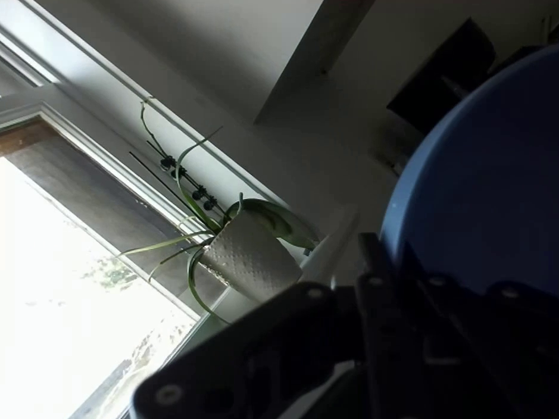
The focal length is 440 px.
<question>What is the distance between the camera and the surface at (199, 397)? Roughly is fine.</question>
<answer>85 mm</answer>
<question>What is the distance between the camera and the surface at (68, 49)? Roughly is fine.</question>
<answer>688 mm</answer>
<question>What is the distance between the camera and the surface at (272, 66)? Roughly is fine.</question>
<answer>676 mm</answer>
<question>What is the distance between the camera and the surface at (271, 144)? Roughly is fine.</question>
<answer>727 mm</answer>
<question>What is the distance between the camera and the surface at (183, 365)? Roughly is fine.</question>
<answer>93 mm</answer>
